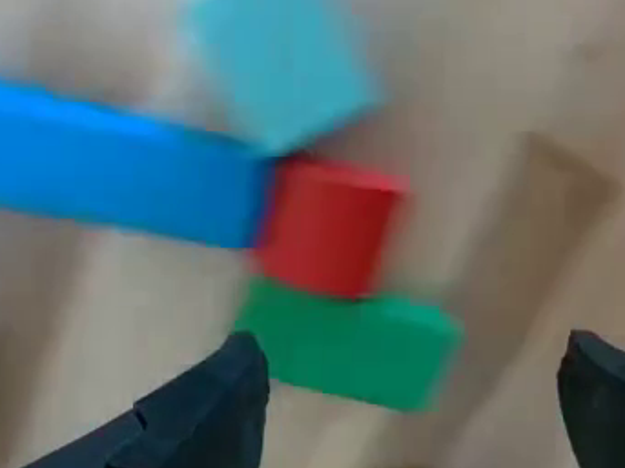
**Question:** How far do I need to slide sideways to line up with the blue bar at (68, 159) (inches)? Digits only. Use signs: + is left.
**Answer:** 2.9

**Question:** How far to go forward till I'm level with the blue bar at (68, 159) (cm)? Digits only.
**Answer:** 3.0

